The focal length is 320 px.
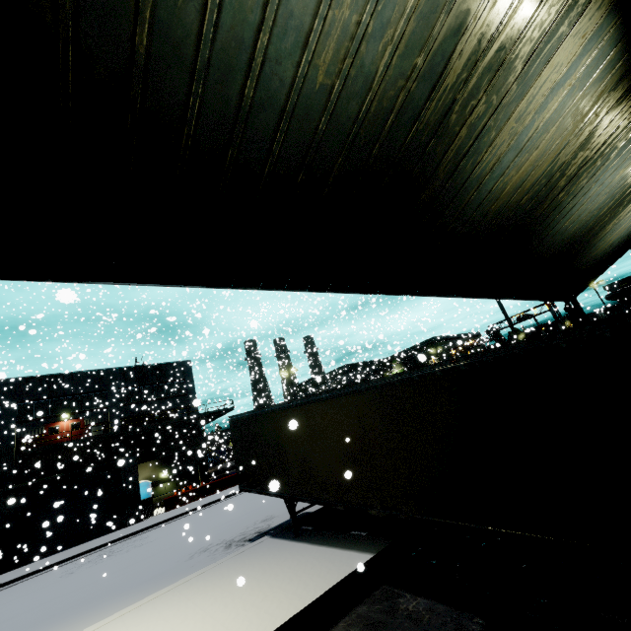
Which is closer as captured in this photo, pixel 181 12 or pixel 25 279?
pixel 181 12

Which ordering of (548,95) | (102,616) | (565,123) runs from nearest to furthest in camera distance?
(548,95)
(565,123)
(102,616)

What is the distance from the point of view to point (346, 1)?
303 cm

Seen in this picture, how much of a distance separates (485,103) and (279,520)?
1547cm

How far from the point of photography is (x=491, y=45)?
13.4ft

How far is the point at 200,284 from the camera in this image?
14.7 ft

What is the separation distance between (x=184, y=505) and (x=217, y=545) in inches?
664

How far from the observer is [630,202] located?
35.0 ft

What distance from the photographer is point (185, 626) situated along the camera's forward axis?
6391 millimetres

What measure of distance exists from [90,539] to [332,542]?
79.1ft

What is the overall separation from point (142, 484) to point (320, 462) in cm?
3038

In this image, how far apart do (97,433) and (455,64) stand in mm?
39257

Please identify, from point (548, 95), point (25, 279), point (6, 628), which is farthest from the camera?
point (6, 628)

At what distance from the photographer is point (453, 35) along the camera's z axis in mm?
3756

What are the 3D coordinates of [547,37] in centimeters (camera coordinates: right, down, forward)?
(327, -390, 444)

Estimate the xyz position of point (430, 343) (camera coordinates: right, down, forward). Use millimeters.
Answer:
(27714, 6780, 76125)

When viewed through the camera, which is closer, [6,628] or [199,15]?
[199,15]

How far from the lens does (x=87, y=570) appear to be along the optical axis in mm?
15070

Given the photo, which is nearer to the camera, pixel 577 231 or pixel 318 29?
pixel 318 29

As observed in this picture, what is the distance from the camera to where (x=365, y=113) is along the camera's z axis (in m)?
3.91

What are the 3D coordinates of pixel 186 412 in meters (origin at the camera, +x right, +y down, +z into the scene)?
(-13.89, 10.48, 34.06)

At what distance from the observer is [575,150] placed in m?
6.78

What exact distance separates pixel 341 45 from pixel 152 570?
16421 mm
